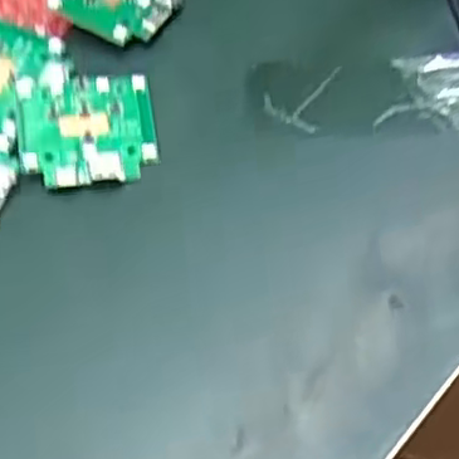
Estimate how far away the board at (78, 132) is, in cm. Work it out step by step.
Edges: (17, 132), (156, 132)
True size: about 6.3 cm
Size in the image = 156 - 17 = 139 px
Focal length: about 790 px
Depth = focal length * true size / size in the image = 790 * 6.3 / 139 = 35.8 cm
